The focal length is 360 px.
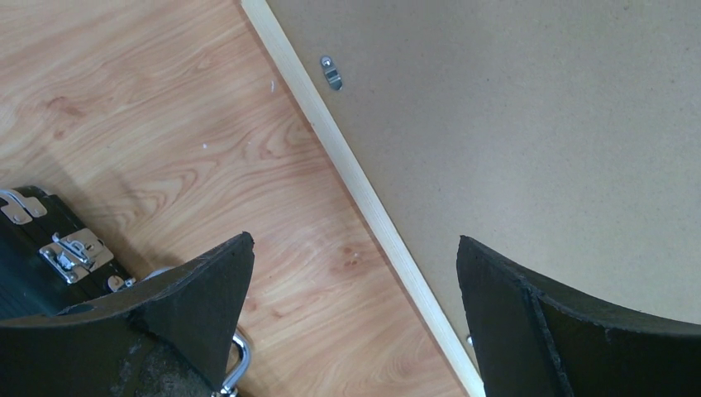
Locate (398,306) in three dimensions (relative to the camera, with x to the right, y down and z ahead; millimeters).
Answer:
(32, 83, 283)

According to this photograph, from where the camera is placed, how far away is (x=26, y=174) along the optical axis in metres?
0.26

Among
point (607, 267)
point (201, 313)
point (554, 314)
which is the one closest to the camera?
point (554, 314)

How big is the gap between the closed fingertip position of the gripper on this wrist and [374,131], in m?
0.12

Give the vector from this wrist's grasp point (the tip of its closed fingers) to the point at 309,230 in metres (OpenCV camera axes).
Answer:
(-0.034, 0.004, 0.119)

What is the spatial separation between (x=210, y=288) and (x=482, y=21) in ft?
0.73

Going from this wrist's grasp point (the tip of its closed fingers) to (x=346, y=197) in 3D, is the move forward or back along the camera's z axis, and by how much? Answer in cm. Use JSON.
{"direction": "forward", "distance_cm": 11.4}

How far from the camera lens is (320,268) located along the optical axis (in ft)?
0.90

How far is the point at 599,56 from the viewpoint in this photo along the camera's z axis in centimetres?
23.1

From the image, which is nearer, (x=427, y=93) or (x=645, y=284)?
(x=427, y=93)

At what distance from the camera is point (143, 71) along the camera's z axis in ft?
0.79

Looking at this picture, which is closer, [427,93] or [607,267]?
[427,93]

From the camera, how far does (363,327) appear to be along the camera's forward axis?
288 millimetres

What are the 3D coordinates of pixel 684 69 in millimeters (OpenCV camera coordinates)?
(217, -88, 234)

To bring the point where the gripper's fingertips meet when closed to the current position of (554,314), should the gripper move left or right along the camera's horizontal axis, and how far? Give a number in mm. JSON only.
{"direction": "right", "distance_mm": 45}

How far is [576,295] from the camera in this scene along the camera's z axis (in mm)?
88

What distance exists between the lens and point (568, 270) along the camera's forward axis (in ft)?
0.88

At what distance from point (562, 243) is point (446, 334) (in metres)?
0.11

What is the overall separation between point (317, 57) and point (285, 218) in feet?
0.38

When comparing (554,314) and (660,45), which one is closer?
(554,314)

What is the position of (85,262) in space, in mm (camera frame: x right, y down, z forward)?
(-176, 40, 229)

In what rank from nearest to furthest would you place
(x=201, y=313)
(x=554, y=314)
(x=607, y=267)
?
(x=554, y=314), (x=201, y=313), (x=607, y=267)

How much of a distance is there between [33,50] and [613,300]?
45.5 cm

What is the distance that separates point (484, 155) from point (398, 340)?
0.527 feet

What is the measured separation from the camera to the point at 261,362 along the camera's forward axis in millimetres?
294

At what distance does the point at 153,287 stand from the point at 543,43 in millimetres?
253

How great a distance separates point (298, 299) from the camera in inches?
11.08
